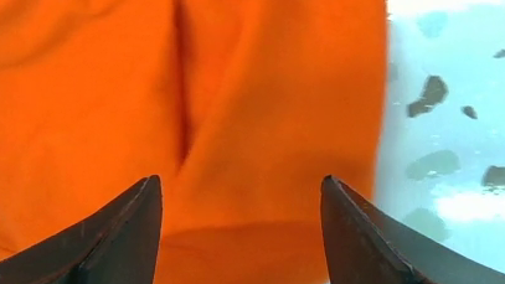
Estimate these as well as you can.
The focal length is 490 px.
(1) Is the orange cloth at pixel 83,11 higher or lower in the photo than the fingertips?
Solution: higher
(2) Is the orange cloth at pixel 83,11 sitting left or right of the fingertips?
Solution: left
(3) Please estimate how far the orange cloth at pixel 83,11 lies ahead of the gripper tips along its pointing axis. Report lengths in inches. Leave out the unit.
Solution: 3.7
